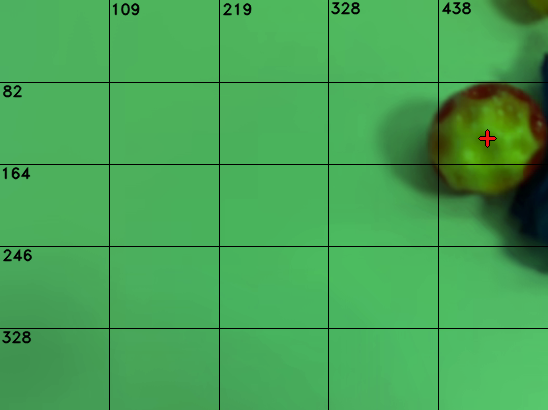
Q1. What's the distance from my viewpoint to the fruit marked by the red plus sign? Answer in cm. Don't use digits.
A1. thirty-six centimetres

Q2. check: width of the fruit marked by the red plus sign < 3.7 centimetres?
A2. no

